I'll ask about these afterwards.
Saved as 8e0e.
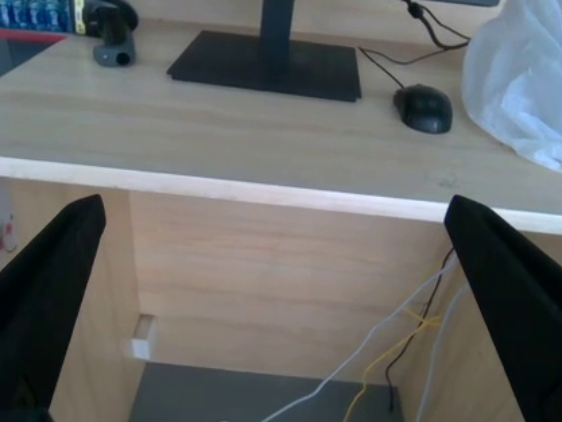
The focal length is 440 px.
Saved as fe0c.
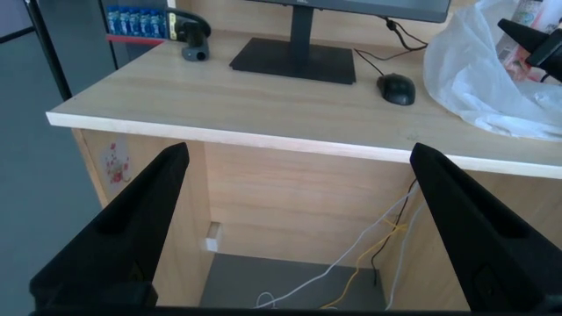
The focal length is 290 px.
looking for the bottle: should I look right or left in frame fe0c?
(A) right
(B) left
B
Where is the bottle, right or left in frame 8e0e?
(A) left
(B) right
A
